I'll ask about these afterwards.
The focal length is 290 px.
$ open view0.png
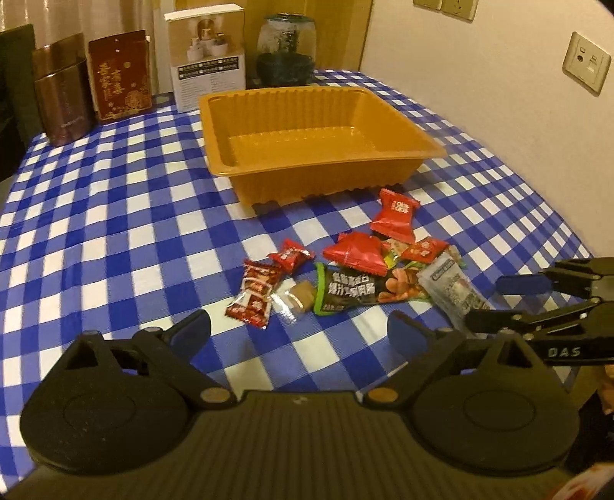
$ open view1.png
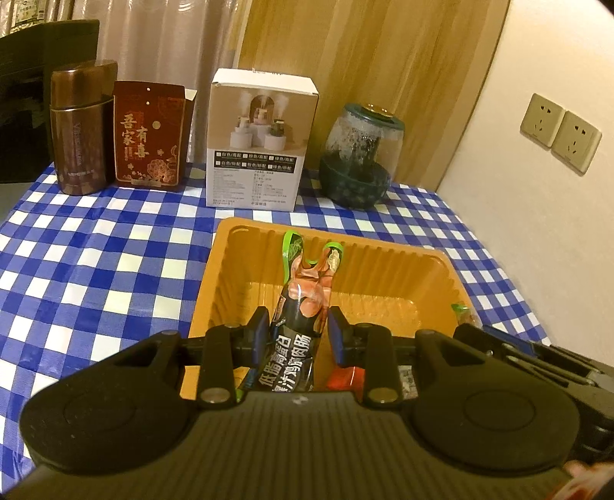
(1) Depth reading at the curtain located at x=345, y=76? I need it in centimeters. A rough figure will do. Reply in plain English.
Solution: Close to 44 cm.
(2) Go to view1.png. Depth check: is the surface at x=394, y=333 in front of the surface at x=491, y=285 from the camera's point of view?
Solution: yes
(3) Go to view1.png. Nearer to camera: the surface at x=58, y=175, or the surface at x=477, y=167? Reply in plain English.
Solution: That would be the surface at x=58, y=175.
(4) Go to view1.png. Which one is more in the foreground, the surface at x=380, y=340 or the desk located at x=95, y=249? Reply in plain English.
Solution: That's the surface at x=380, y=340.
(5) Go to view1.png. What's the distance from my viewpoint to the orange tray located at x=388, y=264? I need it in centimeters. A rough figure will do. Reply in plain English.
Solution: Close to 32 cm.
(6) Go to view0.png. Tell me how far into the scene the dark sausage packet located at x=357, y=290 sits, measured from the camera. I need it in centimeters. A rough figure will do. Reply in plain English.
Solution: The dark sausage packet located at x=357, y=290 sits about 23 cm away.
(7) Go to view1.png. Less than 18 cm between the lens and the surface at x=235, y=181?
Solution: no
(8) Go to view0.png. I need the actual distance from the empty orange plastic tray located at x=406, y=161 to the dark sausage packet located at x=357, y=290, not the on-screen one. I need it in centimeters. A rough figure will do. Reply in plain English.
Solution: Somewhere around 17 cm.
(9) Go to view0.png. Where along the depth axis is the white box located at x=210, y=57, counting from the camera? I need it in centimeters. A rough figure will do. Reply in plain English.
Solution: 41 cm from the camera.
